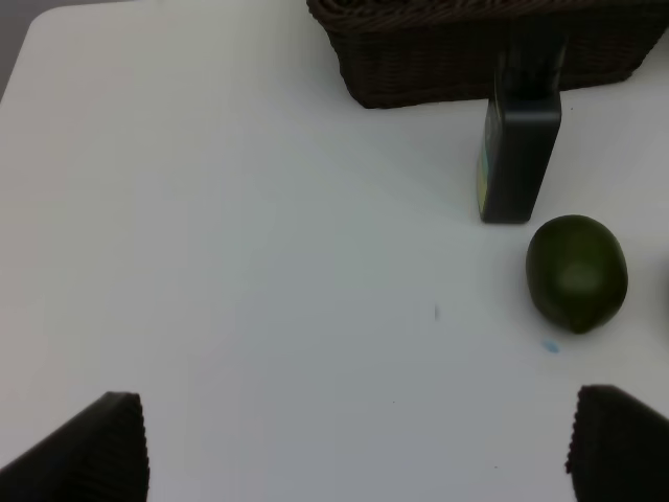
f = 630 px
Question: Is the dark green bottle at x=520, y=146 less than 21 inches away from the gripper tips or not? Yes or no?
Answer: Yes

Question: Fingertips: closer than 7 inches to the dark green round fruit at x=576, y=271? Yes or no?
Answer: No

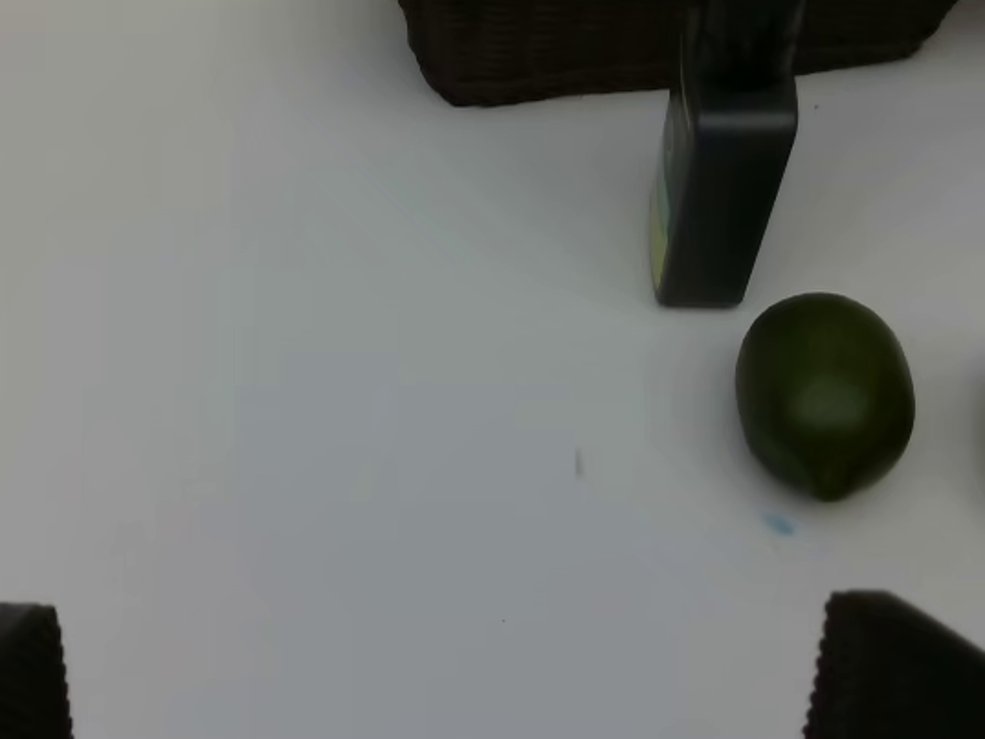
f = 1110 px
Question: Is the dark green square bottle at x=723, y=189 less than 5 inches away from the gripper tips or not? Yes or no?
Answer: No

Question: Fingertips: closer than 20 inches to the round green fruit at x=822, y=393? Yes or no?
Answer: Yes

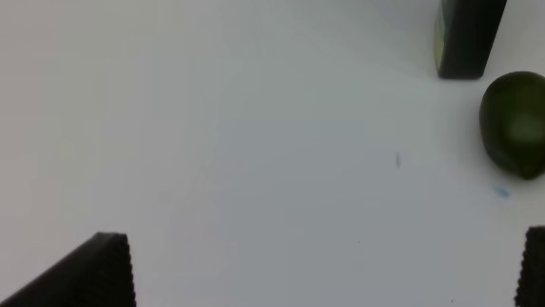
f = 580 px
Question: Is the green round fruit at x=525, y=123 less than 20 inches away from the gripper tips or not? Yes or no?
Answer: Yes

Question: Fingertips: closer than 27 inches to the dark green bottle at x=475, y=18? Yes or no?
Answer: Yes

